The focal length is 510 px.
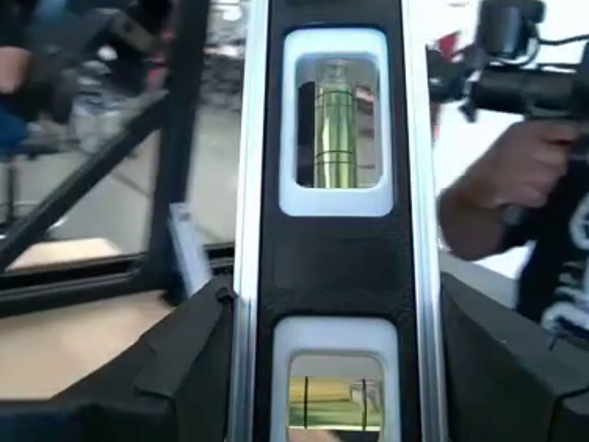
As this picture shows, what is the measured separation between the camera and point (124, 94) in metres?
0.25

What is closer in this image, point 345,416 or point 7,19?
point 345,416

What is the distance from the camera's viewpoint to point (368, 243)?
98mm

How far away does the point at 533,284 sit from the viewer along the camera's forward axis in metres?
0.70

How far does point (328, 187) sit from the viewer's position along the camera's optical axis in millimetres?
103

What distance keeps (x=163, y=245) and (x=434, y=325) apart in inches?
21.35

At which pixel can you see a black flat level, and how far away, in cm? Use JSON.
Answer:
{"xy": [337, 160], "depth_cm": 10.5}

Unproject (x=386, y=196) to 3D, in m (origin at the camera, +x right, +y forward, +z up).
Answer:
(0.018, 0.101, 0.005)

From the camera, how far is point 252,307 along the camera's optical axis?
0.310ft

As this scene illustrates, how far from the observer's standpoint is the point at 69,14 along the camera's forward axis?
0.585 ft

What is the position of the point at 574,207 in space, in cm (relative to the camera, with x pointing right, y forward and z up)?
(35.7, 64.5, 1.7)

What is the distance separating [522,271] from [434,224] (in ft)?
2.22

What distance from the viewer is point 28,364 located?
0.45 meters

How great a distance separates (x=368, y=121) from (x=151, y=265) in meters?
0.54

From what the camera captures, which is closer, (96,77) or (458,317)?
(458,317)

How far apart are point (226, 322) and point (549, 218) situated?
0.68m

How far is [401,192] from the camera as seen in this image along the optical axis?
0.330ft

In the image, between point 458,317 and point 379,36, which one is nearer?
point 458,317
